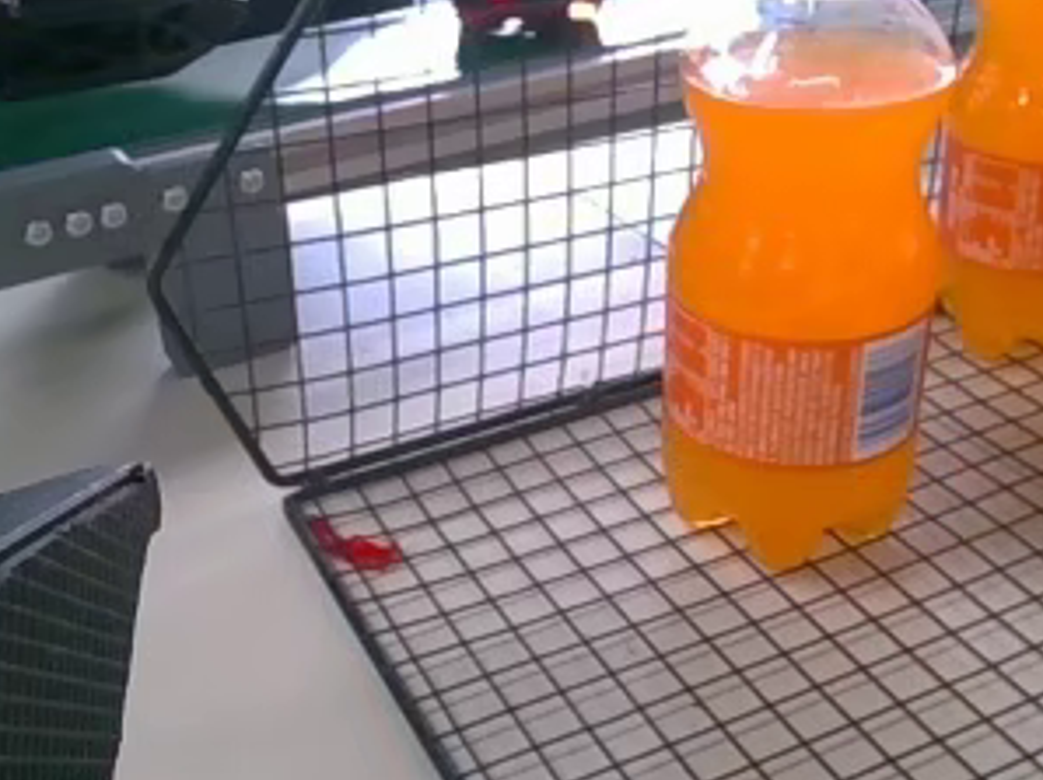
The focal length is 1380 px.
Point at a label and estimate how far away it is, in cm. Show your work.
Pixel: (750, 400)
Endpoints: (665, 379), (920, 396)
Apparent span = √((920 - 665)² + (396 - 379)²) = 256 px
Physical span ≈ 6.0 cm
Depth = focal length · physical span / apparent span = 1380 · 6.0 / 256 = 32.3 cm
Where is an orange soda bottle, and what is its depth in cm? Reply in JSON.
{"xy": [1041, 120], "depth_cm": 37.6}
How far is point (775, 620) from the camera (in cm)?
33.2
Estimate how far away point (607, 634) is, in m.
0.33
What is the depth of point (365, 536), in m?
0.36
